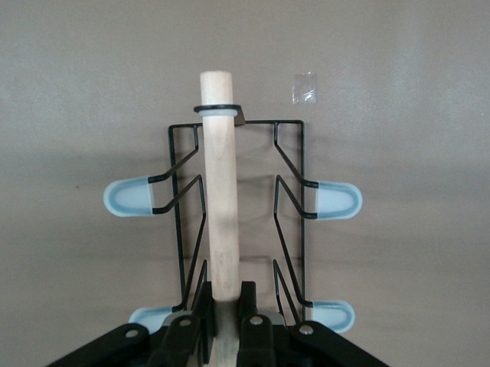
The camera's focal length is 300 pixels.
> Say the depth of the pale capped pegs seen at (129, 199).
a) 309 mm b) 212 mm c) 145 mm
c) 145 mm
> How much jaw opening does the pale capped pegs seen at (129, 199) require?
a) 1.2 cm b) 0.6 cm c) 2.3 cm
c) 2.3 cm
